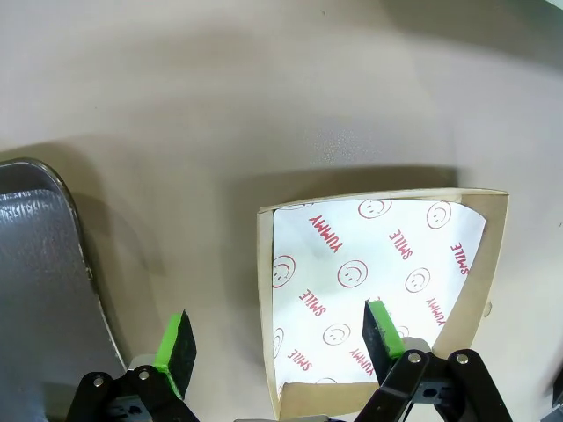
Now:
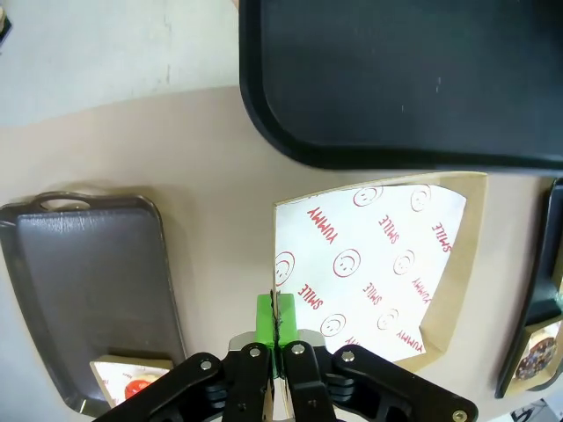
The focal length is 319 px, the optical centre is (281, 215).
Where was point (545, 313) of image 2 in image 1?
out of view
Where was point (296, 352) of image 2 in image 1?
on the gripper
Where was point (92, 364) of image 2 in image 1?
out of view
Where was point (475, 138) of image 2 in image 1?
out of view
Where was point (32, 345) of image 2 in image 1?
out of view
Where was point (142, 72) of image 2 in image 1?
out of view
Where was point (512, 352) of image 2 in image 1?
out of view
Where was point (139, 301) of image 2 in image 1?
[71, 360]
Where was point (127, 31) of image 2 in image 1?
out of view
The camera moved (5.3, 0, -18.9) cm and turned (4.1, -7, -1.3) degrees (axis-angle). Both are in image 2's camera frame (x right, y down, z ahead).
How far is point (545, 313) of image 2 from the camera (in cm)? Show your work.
Same point in image 1: out of view, so can't triangulate
Estimated depth ≈ 37.3 cm
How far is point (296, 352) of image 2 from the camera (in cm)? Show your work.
Same point in image 1: it moves with the camera, so can't triangulate
Estimated depth ≈ 9.9 cm
